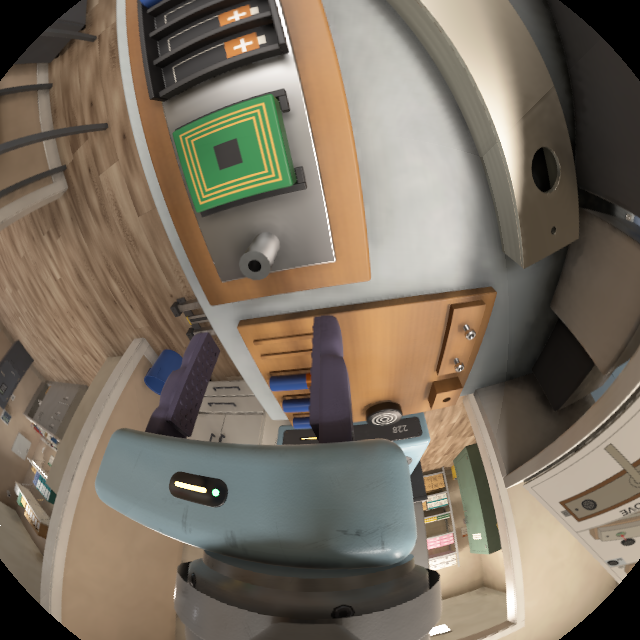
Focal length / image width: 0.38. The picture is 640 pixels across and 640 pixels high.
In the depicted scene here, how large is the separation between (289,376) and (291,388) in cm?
1.1

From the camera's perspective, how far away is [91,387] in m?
1.313

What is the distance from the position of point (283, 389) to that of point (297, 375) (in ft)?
0.060

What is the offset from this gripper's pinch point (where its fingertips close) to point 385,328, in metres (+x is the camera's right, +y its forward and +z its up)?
(0.052, 0.059, -0.002)

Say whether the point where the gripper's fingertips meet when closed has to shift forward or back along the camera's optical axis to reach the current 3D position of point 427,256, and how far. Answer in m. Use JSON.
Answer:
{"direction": "forward", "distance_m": 0.031}

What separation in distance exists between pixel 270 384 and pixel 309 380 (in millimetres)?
36

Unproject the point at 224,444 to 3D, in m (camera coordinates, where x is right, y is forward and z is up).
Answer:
(-0.027, 0.058, -0.035)

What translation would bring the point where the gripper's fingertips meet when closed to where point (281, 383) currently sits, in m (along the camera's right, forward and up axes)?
(-0.031, 0.085, -0.051)

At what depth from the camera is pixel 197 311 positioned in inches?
49.79

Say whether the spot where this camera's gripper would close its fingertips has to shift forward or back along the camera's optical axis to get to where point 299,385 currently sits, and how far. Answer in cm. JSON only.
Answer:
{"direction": "forward", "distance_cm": 8.3}

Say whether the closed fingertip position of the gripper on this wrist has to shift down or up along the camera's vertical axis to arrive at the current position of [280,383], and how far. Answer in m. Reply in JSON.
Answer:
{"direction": "down", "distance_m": 0.051}

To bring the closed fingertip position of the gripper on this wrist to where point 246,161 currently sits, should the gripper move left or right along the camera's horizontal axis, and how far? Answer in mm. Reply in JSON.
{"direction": "left", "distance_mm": 23}

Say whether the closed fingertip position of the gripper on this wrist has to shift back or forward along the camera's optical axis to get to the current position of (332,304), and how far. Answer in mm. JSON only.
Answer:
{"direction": "forward", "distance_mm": 58}

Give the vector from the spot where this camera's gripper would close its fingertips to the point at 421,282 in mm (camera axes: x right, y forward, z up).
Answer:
(76, 44, 32)

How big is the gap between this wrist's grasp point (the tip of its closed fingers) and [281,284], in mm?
29

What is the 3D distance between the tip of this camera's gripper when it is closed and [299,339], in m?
0.065

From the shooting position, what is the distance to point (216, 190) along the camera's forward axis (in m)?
0.074

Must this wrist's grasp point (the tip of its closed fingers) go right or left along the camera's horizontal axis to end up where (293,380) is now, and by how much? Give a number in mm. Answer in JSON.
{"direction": "left", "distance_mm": 21}

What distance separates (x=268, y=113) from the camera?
0.189 feet

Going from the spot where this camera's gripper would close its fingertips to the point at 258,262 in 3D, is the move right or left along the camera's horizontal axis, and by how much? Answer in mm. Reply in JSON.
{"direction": "left", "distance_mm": 23}
